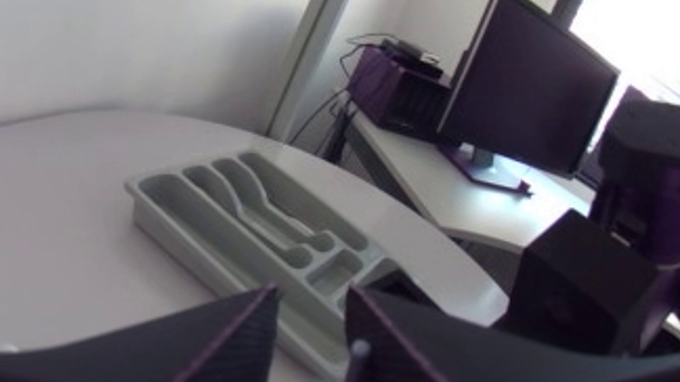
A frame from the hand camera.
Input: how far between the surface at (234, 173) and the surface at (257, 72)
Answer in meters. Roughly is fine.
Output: 0.6 m
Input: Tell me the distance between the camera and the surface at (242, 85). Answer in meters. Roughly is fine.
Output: 1.3 m
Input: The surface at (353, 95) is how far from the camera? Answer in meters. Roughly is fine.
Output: 1.5 m
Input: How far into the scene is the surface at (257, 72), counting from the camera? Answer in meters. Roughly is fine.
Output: 1.3 m
